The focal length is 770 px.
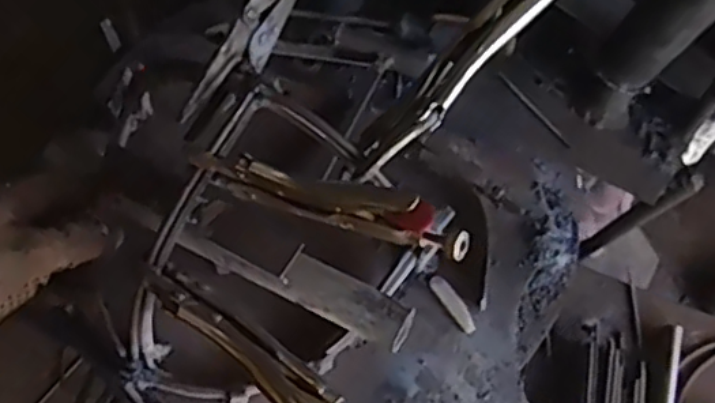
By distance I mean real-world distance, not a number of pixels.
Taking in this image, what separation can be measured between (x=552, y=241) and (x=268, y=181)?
9.79 inches

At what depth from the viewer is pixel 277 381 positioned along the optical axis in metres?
0.396

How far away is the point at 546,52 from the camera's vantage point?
2.302 ft

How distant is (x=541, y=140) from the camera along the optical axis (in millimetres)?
644

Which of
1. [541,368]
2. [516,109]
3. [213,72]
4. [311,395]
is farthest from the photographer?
[541,368]

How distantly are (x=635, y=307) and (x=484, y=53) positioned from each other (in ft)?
1.637

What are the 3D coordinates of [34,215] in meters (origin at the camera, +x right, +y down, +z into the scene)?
(-0.191, 0.009, 0.452)

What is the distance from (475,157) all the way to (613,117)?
0.144m

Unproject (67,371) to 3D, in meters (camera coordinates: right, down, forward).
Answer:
(-0.507, 0.296, 1.336)

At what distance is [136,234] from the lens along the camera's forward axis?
20.41 inches

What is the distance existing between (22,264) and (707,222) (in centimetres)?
138.9

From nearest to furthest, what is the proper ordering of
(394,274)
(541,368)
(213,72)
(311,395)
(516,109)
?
(311,395)
(213,72)
(394,274)
(516,109)
(541,368)

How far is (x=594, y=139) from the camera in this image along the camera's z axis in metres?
0.674

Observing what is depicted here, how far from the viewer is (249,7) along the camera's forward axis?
0.493 meters

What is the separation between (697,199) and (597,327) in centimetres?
79.7

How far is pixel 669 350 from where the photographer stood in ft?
2.783

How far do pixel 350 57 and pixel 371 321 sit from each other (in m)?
0.270

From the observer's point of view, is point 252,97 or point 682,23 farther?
point 682,23

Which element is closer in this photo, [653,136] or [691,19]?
[691,19]

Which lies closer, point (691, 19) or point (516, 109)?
point (691, 19)

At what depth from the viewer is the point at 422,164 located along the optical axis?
614 mm

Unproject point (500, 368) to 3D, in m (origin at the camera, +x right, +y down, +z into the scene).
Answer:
(0.098, 0.115, 0.532)

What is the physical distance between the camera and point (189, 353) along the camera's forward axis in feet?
1.758
